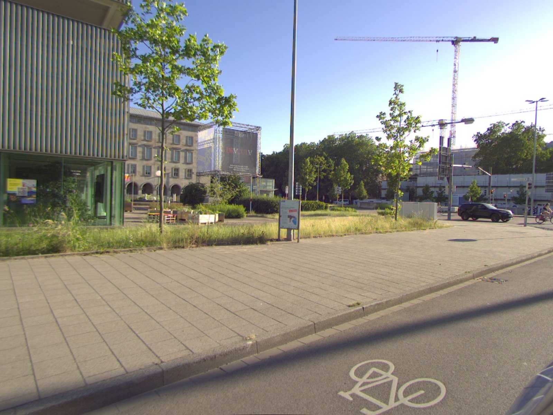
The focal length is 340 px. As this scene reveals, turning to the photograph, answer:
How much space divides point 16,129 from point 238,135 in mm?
24427

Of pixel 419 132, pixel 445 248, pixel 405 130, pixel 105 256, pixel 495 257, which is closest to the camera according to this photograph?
pixel 105 256

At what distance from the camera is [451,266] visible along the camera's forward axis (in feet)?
25.5

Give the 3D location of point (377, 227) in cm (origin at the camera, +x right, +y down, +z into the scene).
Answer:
(436, 84, 1496)

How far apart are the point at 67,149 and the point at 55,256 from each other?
7237 millimetres

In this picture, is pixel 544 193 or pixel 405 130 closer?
pixel 405 130

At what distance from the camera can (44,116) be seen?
1210 centimetres

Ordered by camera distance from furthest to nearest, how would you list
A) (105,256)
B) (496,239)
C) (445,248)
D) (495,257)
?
(496,239), (445,248), (495,257), (105,256)

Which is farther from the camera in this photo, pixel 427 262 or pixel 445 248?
pixel 445 248

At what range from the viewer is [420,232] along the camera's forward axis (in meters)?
14.4

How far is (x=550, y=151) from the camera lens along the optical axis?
79.4m

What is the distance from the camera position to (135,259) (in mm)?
6971

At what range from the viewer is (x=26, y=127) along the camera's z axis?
11.8 meters

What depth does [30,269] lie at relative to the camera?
5749 mm

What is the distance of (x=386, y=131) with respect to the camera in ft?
59.4

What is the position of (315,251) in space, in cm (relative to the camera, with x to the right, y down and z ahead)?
(101, 108, 881)

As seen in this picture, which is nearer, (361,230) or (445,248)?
(445,248)

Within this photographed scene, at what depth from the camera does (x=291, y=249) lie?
8.95 metres

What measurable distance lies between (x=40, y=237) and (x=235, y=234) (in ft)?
15.5

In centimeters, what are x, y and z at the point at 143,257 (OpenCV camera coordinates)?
(-279, 100, 721)

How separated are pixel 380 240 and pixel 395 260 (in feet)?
11.5

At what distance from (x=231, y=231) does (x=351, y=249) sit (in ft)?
14.0

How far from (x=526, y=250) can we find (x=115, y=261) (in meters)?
11.8
